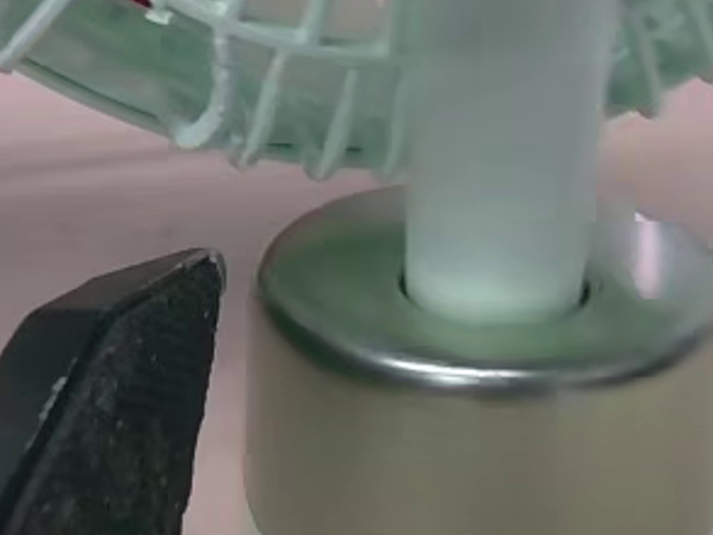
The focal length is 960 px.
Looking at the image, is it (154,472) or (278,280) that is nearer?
(154,472)

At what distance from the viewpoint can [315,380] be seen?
99 mm

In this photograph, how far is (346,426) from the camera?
9.9 centimetres

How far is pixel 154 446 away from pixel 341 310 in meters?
0.025

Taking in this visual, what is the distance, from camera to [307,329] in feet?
0.325

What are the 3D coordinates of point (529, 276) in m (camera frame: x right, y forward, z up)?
(0.018, 0.097, -0.001)

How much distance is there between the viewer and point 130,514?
0.257 ft

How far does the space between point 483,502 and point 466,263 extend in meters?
0.024

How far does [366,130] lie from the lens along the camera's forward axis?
10.4 cm

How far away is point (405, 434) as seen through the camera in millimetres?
96

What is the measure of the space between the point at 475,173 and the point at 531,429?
25mm

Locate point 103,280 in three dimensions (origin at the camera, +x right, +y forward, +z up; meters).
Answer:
(-0.022, 0.087, -0.001)

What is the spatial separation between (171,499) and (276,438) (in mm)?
19

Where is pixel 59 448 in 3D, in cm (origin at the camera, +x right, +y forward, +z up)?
(-1.9, 6.7, -1.2)

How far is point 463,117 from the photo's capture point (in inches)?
3.41

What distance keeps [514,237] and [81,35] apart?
5.1 centimetres

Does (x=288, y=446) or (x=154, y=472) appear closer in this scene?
(x=154, y=472)

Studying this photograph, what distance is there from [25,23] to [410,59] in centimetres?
4.2

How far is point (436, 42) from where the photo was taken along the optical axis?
82 mm

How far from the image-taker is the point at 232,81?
0.101 metres
